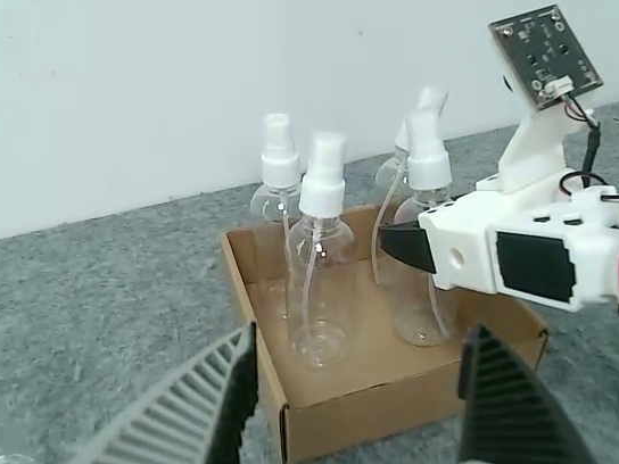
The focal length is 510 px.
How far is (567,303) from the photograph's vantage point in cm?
19.0

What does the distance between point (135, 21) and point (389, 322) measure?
0.990 ft

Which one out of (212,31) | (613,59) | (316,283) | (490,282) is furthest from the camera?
(613,59)

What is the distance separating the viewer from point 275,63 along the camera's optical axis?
466 millimetres

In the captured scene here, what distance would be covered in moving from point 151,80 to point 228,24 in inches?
3.09

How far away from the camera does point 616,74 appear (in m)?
0.633

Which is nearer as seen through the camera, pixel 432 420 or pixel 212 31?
pixel 432 420

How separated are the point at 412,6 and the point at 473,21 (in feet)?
0.240

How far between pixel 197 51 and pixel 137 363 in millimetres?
260

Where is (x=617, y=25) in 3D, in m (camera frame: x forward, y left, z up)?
(0.590, -0.348, 0.233)

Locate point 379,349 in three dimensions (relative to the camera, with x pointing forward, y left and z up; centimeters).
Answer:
(33.7, -4.6, -7.8)

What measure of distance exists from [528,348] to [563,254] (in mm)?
128

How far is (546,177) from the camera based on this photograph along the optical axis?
23.2 cm

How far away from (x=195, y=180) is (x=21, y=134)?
0.148 m

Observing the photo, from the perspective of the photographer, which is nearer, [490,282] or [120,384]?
[490,282]

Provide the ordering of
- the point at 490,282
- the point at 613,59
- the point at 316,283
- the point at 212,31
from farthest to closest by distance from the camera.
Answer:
the point at 613,59
the point at 212,31
the point at 316,283
the point at 490,282

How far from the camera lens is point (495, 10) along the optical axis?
520mm

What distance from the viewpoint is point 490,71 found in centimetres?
55.3

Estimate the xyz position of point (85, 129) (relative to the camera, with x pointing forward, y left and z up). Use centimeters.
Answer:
(43.8, 18.8, 8.6)

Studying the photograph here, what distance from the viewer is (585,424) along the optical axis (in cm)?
29.6

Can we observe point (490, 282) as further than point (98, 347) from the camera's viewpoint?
No

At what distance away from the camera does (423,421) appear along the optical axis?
28.7cm

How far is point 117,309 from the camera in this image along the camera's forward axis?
1.197 ft
